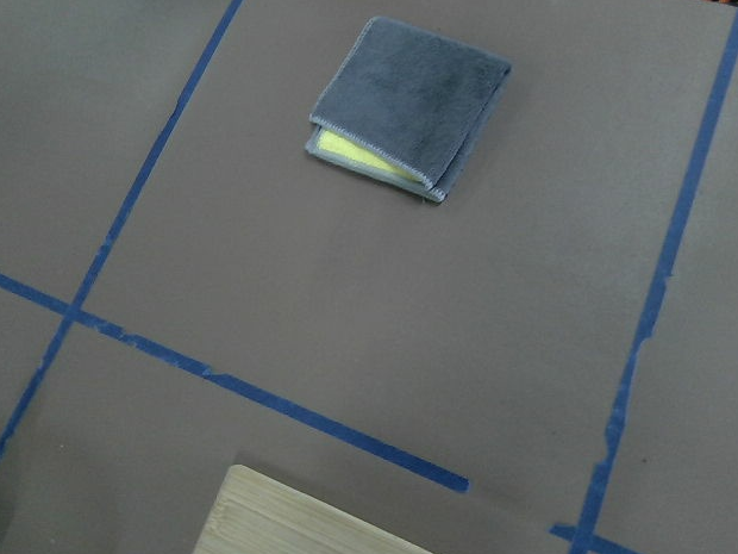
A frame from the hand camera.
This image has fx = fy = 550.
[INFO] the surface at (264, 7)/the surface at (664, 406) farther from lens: The surface at (264, 7).
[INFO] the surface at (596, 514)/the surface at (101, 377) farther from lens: The surface at (101, 377).
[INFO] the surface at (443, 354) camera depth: 37.4 cm.
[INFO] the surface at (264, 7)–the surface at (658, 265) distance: 38.5 cm.
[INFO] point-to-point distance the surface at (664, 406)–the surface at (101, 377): 39.0 cm.
